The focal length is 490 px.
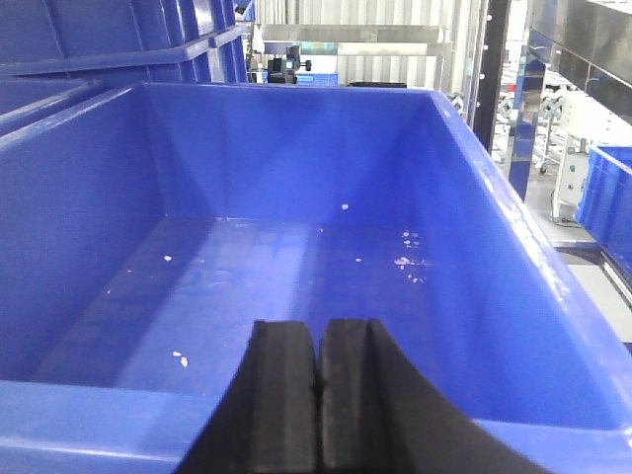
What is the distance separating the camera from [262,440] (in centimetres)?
7.3

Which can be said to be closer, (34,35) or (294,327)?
(294,327)

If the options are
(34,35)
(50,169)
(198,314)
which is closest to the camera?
(50,169)

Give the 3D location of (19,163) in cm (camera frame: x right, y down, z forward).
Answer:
(-20.8, -4.0, 35.1)

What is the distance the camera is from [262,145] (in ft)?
1.83

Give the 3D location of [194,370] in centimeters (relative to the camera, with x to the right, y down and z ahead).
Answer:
(-9.2, 11.6, 37.8)

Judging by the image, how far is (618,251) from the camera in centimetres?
88.1

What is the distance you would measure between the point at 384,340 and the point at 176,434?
7.4 centimetres

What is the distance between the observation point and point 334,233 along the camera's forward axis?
0.57m

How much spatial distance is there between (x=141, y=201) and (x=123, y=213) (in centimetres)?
4.2

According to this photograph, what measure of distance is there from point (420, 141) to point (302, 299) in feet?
0.69

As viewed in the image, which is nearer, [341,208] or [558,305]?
[558,305]

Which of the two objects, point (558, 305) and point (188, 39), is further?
point (188, 39)

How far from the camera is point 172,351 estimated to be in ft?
1.30

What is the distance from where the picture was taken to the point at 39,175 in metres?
0.37

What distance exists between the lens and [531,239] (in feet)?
0.75

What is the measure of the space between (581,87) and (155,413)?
696 mm

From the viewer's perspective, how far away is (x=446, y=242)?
15.44 inches

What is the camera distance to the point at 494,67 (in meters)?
0.66

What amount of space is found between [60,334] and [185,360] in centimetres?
10.7

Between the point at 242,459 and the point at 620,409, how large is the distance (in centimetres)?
12.8

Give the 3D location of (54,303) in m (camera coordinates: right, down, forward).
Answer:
(-0.206, 0.067, 0.394)

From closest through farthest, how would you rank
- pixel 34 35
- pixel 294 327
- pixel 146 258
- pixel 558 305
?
1. pixel 294 327
2. pixel 558 305
3. pixel 146 258
4. pixel 34 35
